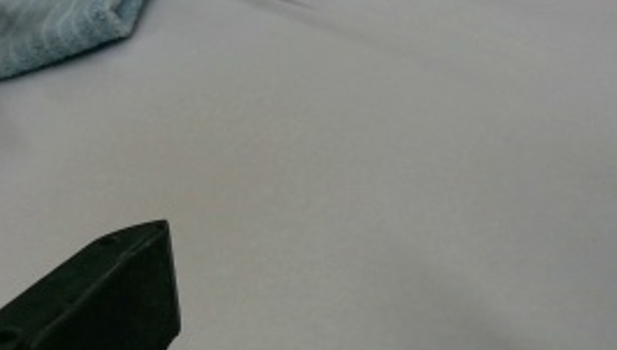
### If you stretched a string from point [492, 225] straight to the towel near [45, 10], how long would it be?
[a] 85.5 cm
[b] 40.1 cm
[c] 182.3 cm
b

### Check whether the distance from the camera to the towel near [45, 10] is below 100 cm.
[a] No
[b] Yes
b

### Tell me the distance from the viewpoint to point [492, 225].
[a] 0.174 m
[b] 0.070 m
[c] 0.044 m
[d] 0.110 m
a

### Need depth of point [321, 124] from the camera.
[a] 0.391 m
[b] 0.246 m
b

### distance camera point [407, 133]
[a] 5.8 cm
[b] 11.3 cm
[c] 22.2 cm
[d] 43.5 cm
c

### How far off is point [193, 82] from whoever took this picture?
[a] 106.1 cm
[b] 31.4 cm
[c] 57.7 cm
b

